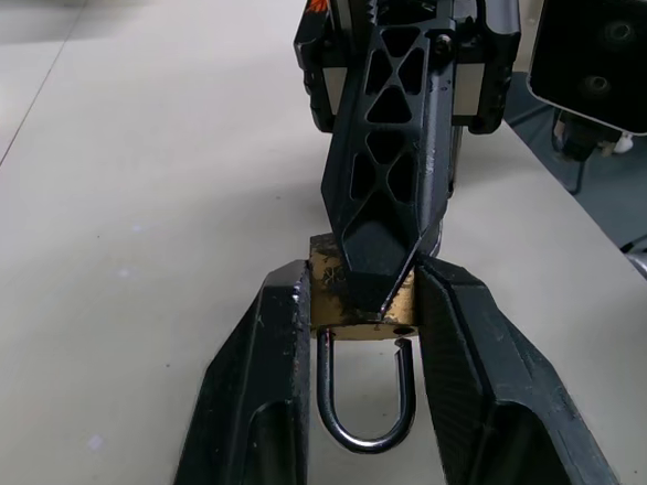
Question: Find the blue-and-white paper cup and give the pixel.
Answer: no blue-and-white paper cup in this image

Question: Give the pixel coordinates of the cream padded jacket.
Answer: not visible

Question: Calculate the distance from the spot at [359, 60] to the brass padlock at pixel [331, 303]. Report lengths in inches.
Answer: ~2.5 inches

